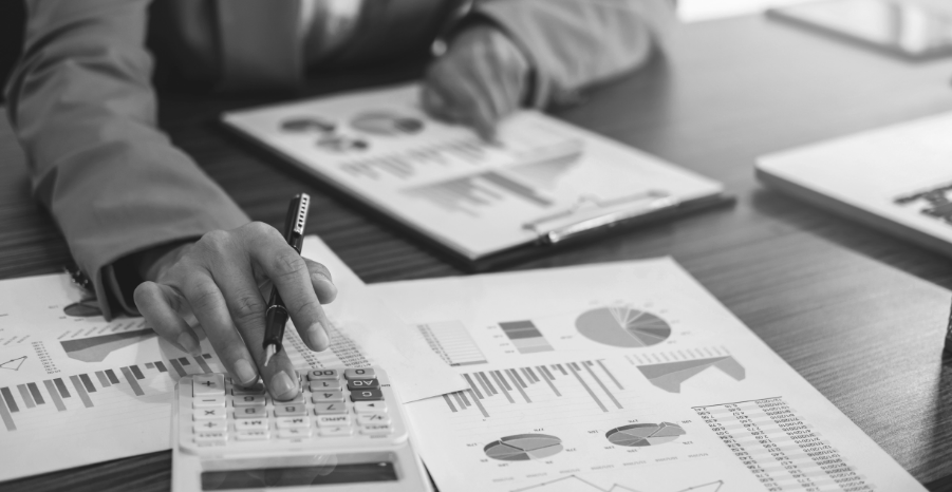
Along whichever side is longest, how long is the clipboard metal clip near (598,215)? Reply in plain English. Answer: Along its longest axis, the clipboard metal clip near (598,215) measures 111 mm.
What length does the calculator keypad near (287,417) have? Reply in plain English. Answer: The real-world length of the calculator keypad near (287,417) comes to approximately 104 mm.
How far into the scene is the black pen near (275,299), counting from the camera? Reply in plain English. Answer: The range from the camera to the black pen near (275,299) is 797 mm.
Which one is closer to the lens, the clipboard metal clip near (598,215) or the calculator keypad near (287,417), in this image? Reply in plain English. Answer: Looking at the clipboard metal clip near (598,215) and the calculator keypad near (287,417), what sits nearer the lens is the calculator keypad.
